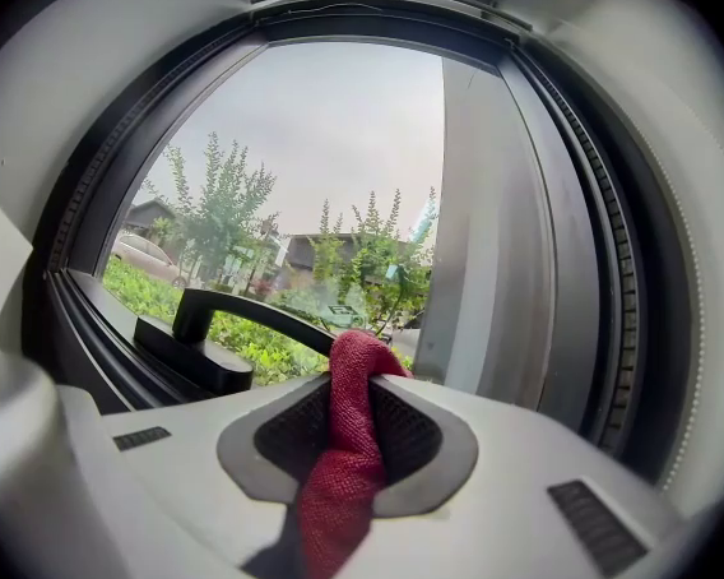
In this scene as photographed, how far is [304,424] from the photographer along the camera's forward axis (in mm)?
72

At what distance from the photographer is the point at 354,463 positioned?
0.074 m

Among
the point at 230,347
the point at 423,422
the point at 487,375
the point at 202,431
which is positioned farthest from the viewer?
the point at 230,347

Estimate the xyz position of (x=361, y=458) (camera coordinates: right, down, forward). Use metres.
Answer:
(0.001, 0.083, 0.077)

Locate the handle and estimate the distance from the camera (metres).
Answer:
(202, 334), 0.113 metres

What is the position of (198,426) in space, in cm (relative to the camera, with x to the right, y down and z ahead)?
(-4.9, 4.2, 4.0)

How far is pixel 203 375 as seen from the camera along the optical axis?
0.318 ft

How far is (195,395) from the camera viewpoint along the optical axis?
3.99 inches

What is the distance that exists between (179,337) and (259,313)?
7.1cm

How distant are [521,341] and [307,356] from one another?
56.8cm

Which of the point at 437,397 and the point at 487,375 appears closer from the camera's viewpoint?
the point at 437,397

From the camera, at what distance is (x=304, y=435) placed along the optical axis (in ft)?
0.238

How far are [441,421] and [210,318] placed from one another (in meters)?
0.152

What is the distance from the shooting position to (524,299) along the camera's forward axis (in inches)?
8.32

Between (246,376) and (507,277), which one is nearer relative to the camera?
(246,376)

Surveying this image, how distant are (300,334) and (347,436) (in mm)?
61

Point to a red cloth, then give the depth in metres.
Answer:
(346,454), 0.080 metres

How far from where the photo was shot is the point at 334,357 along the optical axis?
10.3 cm

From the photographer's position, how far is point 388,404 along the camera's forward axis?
83mm
